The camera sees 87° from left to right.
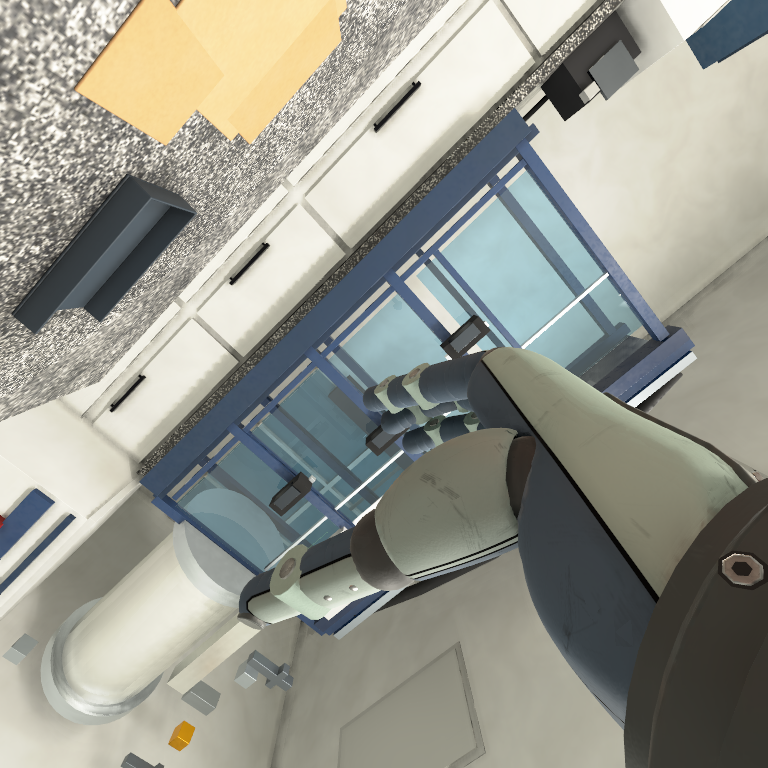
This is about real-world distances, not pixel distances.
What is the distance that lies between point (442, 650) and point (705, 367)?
9.396 feet

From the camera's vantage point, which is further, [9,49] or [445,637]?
[445,637]

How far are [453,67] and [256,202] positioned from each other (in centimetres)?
155.9

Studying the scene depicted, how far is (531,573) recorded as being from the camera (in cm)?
6.8

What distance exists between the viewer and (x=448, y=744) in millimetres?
2315

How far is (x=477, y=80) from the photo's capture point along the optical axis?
1.810 meters

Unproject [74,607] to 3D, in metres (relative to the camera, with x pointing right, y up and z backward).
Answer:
(-2.299, -1.660, -2.967)

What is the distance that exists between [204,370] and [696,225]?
4.255 metres

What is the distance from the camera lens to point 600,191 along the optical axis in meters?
3.489

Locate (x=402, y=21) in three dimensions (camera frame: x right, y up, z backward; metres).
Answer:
(0.031, 0.603, -0.665)

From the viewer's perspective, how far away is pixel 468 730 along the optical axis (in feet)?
7.517

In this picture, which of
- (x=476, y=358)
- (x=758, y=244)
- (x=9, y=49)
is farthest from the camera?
(x=758, y=244)

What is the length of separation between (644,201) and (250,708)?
5595 mm

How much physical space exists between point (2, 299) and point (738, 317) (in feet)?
13.879

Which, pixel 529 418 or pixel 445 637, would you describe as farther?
pixel 445 637

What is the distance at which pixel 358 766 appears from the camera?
2.636 metres

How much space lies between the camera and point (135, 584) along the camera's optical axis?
230.3cm

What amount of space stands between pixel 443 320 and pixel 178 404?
241.0cm

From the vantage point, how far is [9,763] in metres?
2.209

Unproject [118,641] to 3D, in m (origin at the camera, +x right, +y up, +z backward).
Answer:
(-1.503, -1.458, -2.261)

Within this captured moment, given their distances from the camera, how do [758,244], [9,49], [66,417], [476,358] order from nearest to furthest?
[476,358] → [9,49] → [66,417] → [758,244]

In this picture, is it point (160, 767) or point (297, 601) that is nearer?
point (297, 601)

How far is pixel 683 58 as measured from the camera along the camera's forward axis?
10.615 ft
